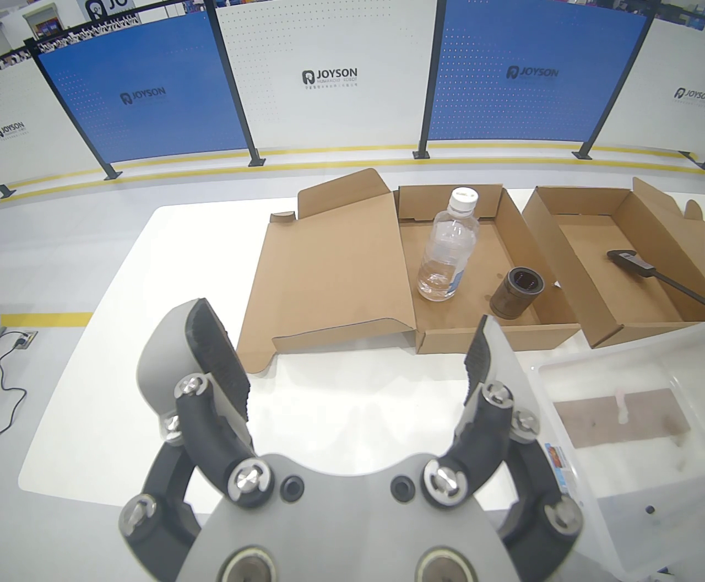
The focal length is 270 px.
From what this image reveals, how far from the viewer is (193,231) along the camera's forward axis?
0.576m

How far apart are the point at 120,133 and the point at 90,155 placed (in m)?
0.514

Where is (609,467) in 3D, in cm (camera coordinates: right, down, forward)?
(32.3, 20.1, 29.1)

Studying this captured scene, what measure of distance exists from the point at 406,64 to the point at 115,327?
2.368 m

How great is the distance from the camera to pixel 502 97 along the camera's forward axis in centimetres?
193.3

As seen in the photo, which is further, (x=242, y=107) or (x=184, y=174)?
(x=184, y=174)

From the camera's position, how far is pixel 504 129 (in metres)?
2.126

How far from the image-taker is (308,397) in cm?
36.3

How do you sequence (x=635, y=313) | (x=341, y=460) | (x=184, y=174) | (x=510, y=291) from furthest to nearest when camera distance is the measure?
(x=184, y=174)
(x=635, y=313)
(x=510, y=291)
(x=341, y=460)

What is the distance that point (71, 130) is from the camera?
2.135m

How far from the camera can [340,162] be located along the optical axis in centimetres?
222.0

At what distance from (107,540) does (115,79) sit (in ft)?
9.570

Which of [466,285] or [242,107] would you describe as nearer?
[466,285]

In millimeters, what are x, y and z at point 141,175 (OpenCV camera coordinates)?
(-1885, -1171, 2320)

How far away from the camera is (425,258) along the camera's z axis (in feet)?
1.252

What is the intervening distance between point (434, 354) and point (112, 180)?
3.261 metres

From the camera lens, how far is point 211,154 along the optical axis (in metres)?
2.347

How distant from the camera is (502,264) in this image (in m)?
0.475

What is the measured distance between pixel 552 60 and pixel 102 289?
3.377 m

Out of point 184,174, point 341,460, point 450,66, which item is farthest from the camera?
point 184,174

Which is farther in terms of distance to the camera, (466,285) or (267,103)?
(267,103)

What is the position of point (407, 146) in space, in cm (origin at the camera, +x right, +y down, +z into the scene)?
(53.8, -137.9, 228.7)

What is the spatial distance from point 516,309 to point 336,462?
1.083 feet
